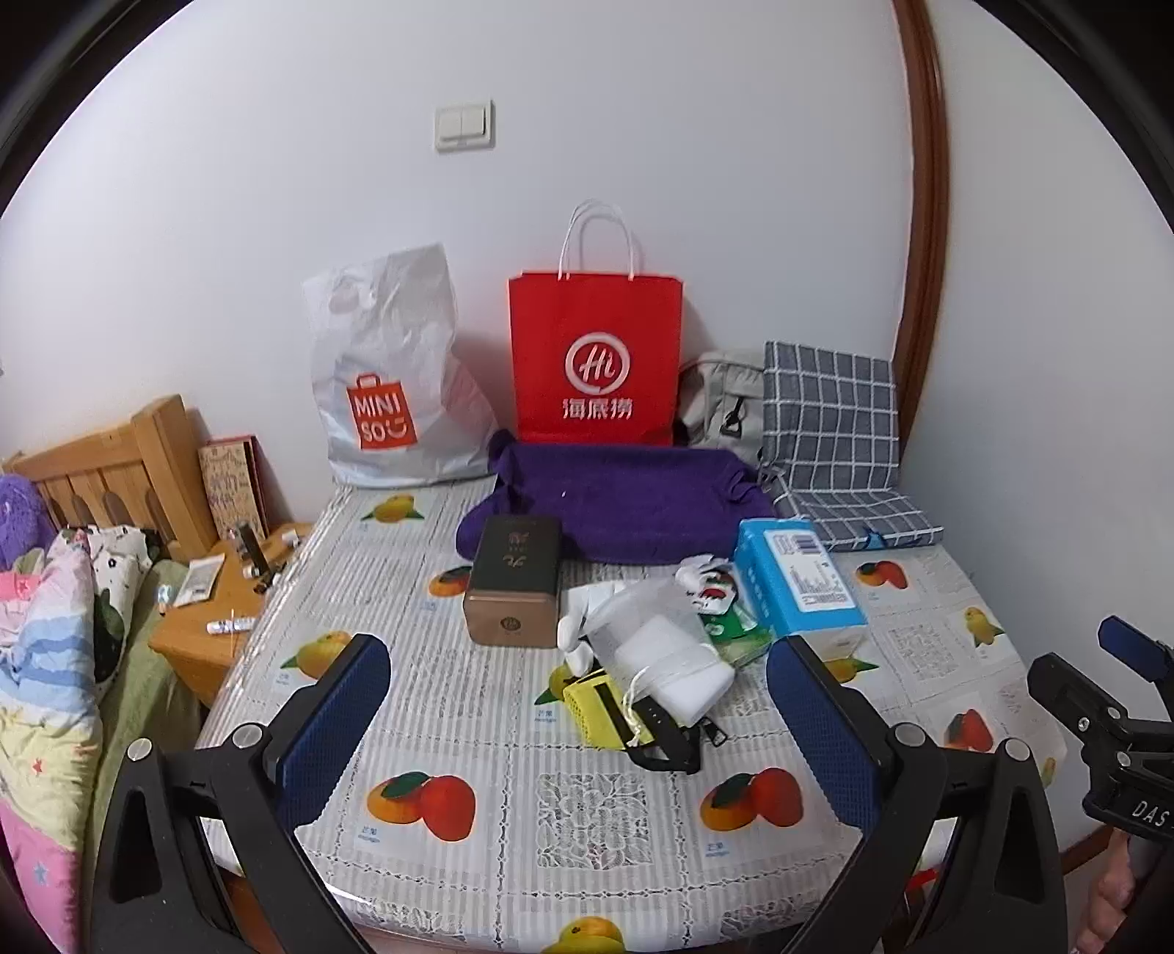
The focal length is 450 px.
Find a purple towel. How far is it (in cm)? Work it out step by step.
Location: (625, 505)
Edge pixels: (490, 495), (770, 503)
Apparent size = √((770 - 490)² + (503 - 495)²) = 280 px
Real size ≈ 34.6 cm
Distance = focal length · real size / apparent size = 450 · 34.6 / 280 = 55.6 cm
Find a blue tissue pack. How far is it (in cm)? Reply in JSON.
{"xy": [797, 591], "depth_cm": 37.6}
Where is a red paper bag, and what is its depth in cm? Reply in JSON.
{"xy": [593, 339], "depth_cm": 56.3}
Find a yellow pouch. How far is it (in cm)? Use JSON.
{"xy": [580, 697], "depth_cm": 32.8}
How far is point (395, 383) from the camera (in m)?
0.49
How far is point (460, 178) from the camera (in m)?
0.52
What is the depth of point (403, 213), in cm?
54.5
